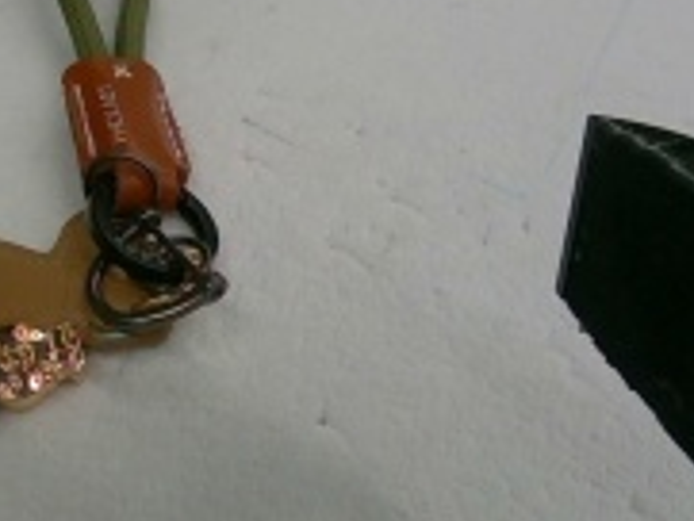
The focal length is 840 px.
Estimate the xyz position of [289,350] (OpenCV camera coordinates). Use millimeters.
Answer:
(-11, 16, 154)

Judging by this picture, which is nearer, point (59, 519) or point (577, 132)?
point (59, 519)

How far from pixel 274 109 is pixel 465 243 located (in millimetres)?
53

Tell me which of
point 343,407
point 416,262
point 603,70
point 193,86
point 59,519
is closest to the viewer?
point 59,519

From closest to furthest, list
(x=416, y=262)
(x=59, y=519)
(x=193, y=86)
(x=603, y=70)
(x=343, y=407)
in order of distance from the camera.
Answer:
(x=59, y=519) < (x=343, y=407) < (x=416, y=262) < (x=193, y=86) < (x=603, y=70)

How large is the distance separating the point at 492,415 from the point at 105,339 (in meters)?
0.069

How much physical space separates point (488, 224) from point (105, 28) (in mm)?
105

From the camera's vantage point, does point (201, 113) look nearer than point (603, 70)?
Yes

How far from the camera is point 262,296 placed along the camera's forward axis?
0.160m

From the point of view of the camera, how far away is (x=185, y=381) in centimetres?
14.7

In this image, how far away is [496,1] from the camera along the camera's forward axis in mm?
227

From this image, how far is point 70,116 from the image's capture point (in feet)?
0.555

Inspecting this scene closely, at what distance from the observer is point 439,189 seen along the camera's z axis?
0.183 meters

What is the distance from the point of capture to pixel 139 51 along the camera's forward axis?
19.4cm

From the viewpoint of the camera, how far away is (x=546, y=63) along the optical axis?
214 millimetres

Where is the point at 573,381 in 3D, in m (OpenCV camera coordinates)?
(0.039, 0.021, 0.160)

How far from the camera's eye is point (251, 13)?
0.694 feet

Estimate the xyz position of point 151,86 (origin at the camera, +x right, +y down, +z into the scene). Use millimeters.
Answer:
(-43, -38, 176)

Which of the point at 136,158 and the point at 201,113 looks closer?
the point at 136,158

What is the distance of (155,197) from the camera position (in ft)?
0.537

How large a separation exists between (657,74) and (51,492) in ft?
0.558

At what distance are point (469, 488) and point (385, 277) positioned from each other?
0.140 feet

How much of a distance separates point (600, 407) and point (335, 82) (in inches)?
3.64
